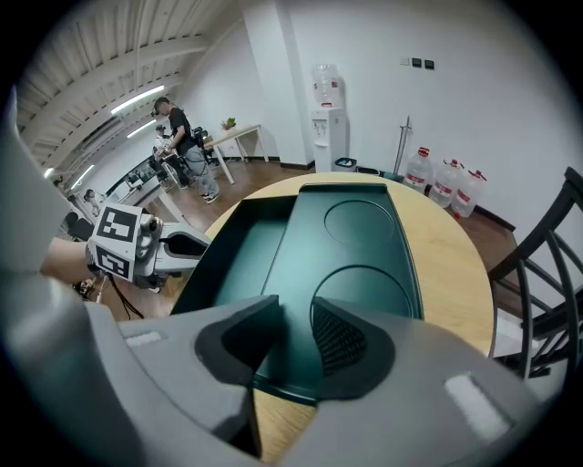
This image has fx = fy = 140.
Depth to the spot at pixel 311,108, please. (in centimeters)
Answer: roughly 131.5 centimeters
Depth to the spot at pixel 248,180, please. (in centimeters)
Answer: roughly 208.0 centimeters
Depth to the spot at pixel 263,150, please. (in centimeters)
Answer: roughly 227.7 centimeters
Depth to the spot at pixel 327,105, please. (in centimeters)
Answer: roughly 106.1 centimeters
